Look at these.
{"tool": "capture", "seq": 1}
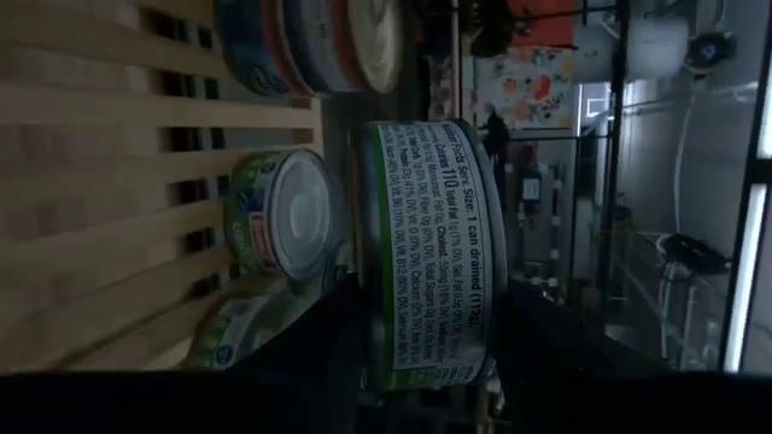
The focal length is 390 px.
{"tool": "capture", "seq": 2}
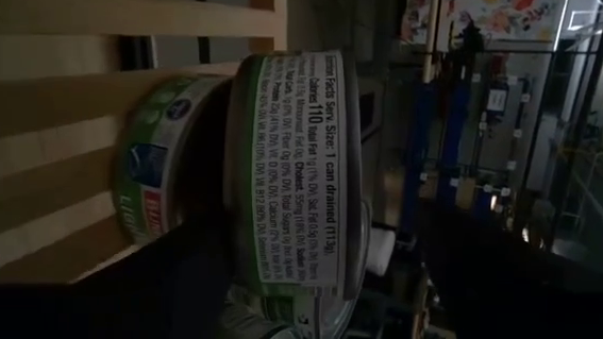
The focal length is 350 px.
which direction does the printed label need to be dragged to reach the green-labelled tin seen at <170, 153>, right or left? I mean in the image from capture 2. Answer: Left.
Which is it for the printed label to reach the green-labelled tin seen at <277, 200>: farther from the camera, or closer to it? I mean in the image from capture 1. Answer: Farther.
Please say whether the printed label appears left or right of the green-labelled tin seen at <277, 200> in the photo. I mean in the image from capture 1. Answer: Right.
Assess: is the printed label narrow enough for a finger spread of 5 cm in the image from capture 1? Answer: Yes.
